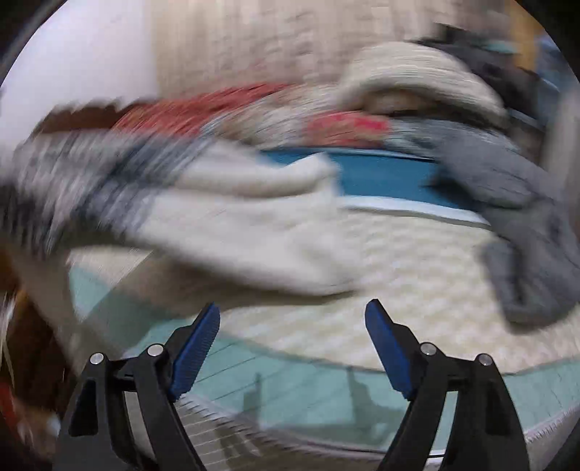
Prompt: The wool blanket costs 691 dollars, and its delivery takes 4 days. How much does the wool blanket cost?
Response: 691 dollars

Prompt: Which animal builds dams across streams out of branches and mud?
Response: Beavers build dams out of branches and mud.

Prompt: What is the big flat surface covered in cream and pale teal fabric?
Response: A bed

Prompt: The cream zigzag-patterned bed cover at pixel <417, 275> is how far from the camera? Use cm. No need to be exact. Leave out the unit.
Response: 25

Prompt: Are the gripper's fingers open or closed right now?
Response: The gripper is open.

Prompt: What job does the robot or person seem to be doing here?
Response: Handling or sorting laundry

